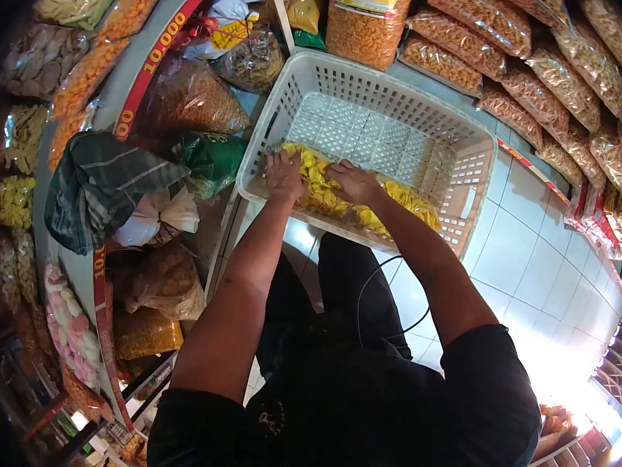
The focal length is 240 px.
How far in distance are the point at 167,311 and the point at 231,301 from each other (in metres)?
0.42

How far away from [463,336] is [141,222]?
58.7cm

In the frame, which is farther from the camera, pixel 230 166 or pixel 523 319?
pixel 523 319

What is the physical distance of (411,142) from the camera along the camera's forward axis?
0.70 m

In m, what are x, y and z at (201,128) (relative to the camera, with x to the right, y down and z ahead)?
(-0.267, -0.252, 0.494)

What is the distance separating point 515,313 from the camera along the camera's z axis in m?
0.76

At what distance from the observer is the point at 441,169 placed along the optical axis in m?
0.70

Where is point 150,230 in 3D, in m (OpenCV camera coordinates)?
(-0.348, -0.004, 0.433)

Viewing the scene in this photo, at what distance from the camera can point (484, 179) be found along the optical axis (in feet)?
1.60

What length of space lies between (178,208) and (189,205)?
2.6 cm

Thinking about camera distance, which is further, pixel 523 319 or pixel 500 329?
pixel 523 319

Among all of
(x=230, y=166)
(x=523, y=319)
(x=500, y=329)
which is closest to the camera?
(x=500, y=329)

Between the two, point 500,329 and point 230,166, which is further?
point 230,166

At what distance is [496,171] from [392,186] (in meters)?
0.51

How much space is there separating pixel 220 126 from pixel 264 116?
12.7 centimetres

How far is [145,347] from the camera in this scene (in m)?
0.56

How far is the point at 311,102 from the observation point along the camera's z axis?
713 millimetres

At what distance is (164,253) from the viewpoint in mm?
590

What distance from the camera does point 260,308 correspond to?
317 millimetres

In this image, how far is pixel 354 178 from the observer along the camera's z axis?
53.1 cm

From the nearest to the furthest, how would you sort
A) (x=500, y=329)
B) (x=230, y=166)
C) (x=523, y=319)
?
(x=500, y=329), (x=230, y=166), (x=523, y=319)

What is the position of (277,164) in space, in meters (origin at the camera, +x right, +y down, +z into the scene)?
(-0.082, -0.166, 0.556)

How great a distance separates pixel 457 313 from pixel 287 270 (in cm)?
57.9
